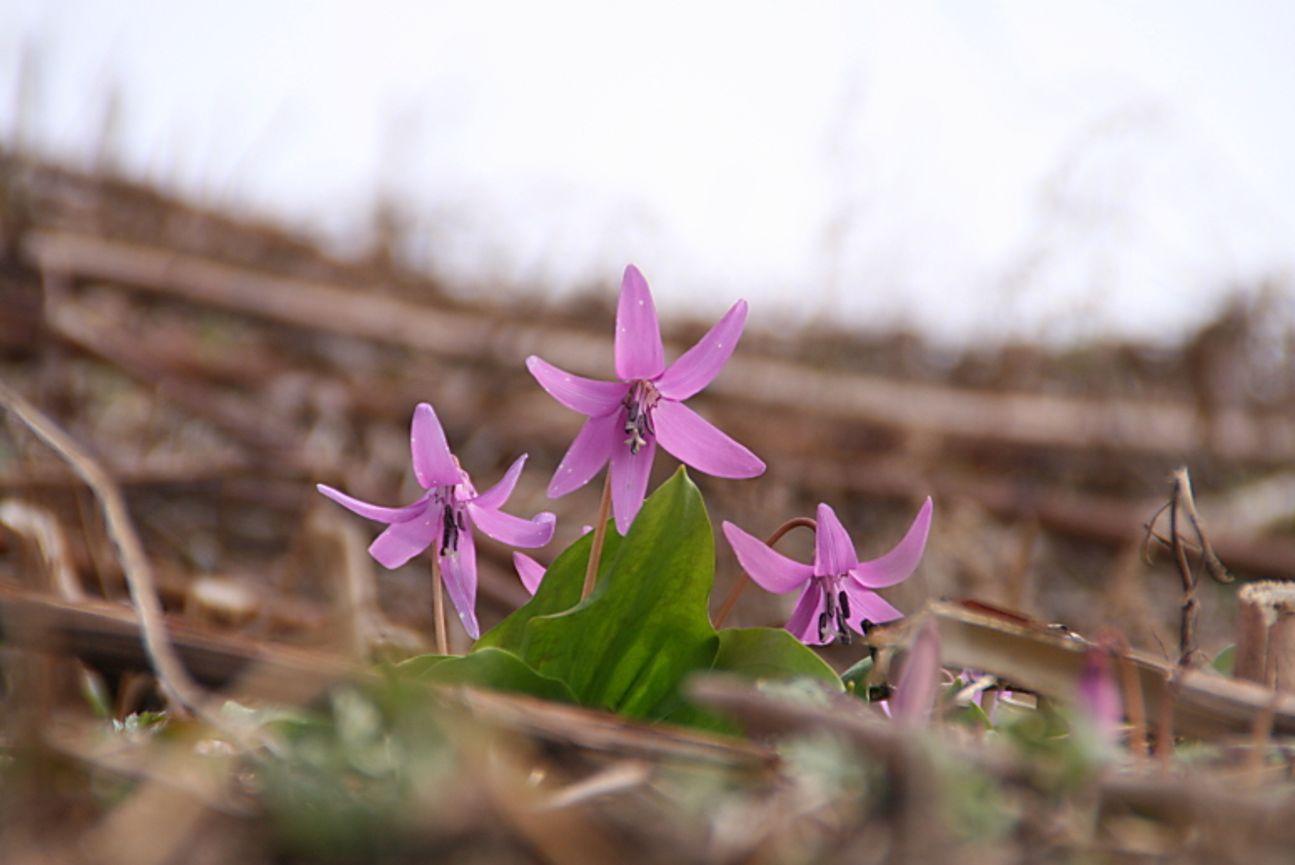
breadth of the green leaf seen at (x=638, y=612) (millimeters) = 46
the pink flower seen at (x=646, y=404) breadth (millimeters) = 75
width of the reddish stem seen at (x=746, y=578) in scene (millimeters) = 3
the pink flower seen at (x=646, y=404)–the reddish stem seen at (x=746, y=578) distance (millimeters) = 59
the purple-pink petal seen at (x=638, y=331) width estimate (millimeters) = 12
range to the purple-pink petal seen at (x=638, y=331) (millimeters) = 309
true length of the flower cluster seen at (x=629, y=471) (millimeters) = 181
